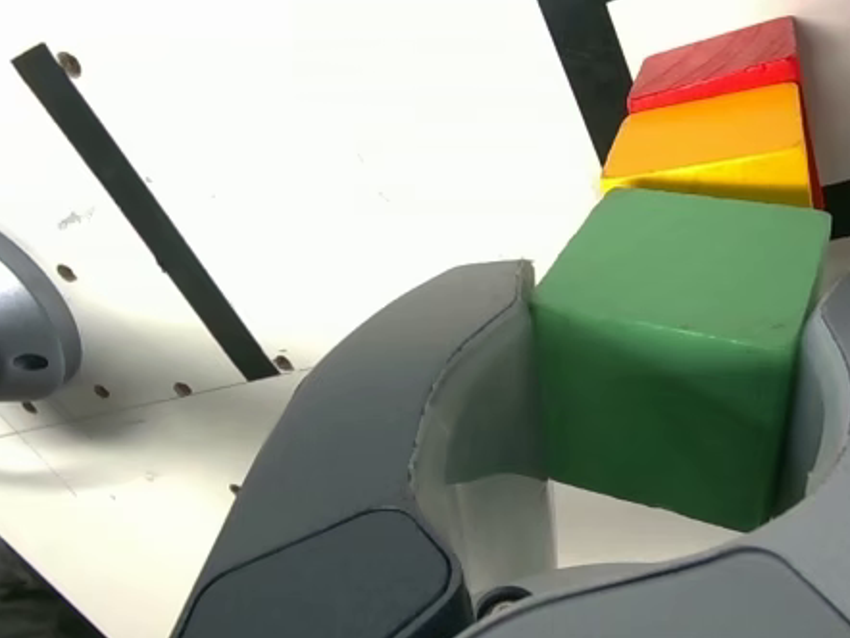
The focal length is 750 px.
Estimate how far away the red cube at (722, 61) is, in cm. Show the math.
True size ≈ 4.1 cm
Opposite edges: (635, 79), (799, 47)
Size in the image = √((799 - 635)² + (79 - 47)²) = 167 px
Depth = focal length × true size / size in the image = 750 × 4.1 / 167 = 18.4 cm
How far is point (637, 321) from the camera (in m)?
0.105
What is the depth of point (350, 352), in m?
0.100
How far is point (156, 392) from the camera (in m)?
0.358
